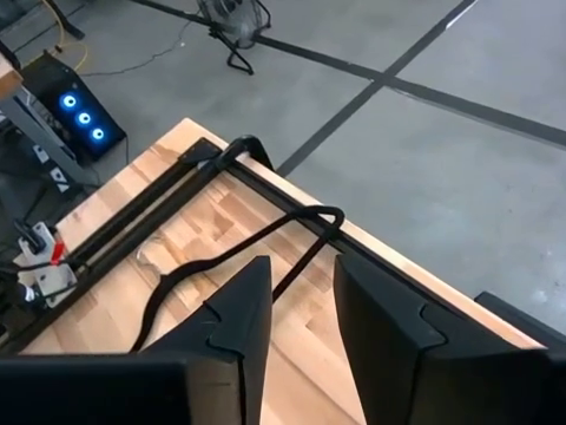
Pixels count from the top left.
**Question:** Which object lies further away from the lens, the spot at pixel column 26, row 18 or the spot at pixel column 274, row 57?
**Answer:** the spot at pixel column 26, row 18

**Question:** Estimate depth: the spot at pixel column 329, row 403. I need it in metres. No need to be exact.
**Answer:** approx. 0.4 meters

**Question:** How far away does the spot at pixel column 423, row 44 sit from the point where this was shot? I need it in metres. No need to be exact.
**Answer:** approx. 2.0 meters

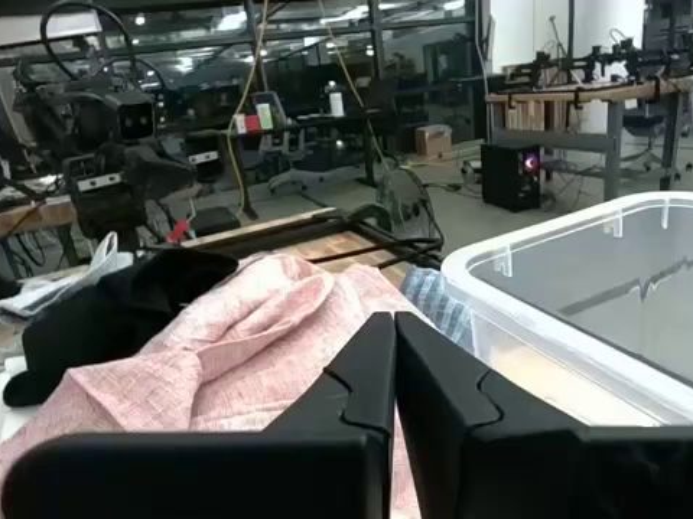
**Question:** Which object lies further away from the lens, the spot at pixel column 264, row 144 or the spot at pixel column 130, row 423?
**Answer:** the spot at pixel column 264, row 144

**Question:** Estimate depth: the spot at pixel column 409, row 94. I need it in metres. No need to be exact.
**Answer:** approx. 4.8 meters

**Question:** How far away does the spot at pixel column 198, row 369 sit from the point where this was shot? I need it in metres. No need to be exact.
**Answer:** approx. 0.3 meters

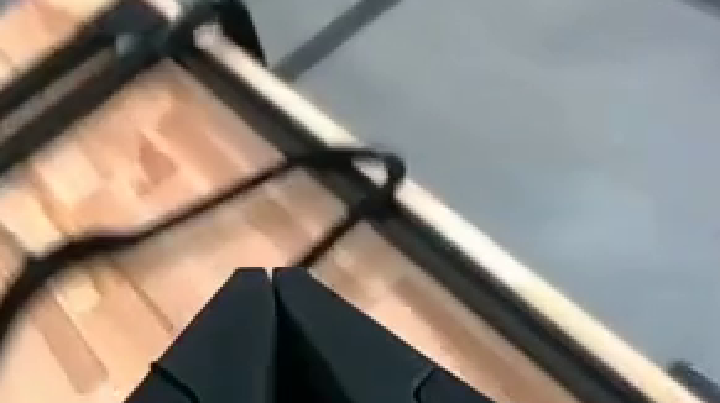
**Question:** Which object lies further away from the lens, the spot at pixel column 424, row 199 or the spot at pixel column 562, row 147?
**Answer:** the spot at pixel column 562, row 147

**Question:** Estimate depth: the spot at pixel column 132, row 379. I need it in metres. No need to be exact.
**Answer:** approx. 0.5 meters

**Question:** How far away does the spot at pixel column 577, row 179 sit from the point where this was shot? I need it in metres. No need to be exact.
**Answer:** approx. 1.5 meters

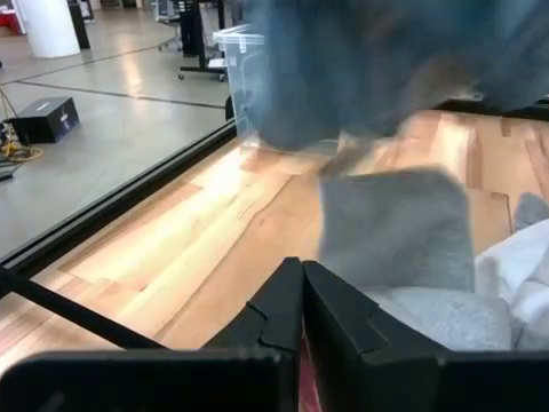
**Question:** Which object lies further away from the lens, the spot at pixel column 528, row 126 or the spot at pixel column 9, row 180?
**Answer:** the spot at pixel column 9, row 180

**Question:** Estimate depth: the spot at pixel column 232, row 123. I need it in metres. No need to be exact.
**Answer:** approx. 0.6 meters

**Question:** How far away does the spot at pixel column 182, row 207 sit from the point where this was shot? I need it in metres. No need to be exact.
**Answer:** approx. 0.4 meters

